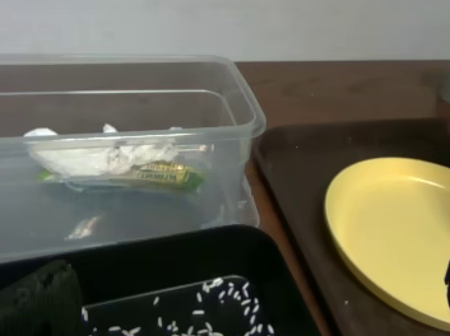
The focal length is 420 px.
the pale-yellow plate @ (414, 215) L-R distance from jaws ... right by 136 mm
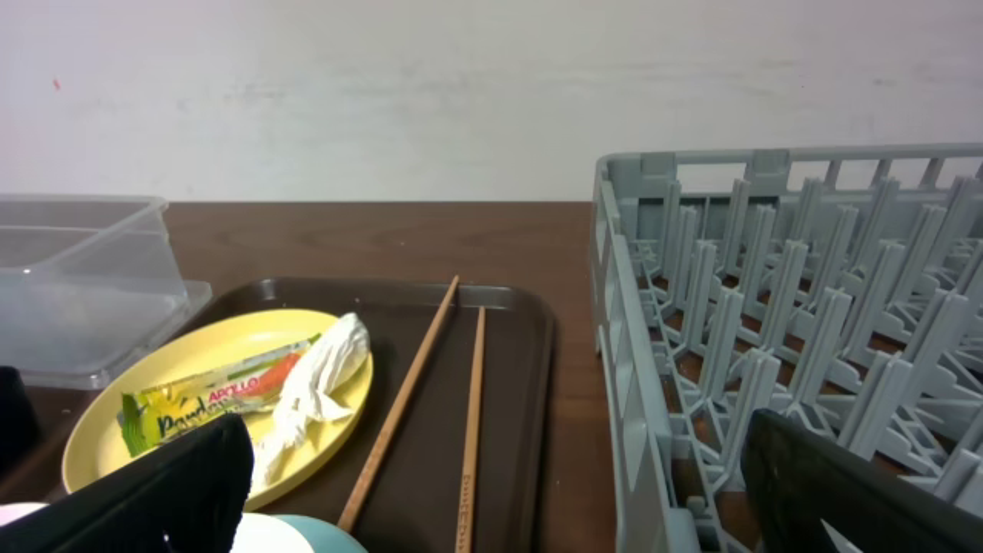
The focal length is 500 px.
the pale-yellow plate @ (237, 338) L-R distance from jaws ... left by 194 mm
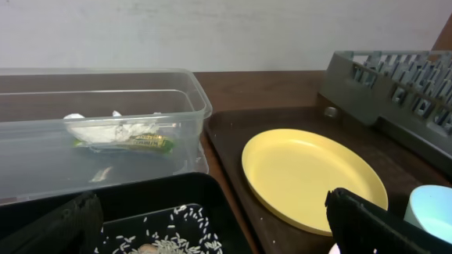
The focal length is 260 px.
the pale-yellow plate @ (298, 164) L-R distance from jaws ... right by 125 mm
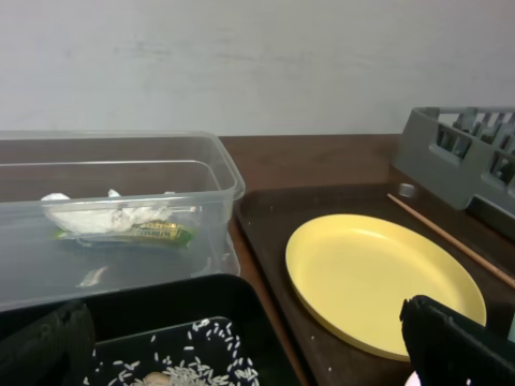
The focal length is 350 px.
the pale-yellow plate @ (365, 263) L-R distance from jaws ... right by 127 mm
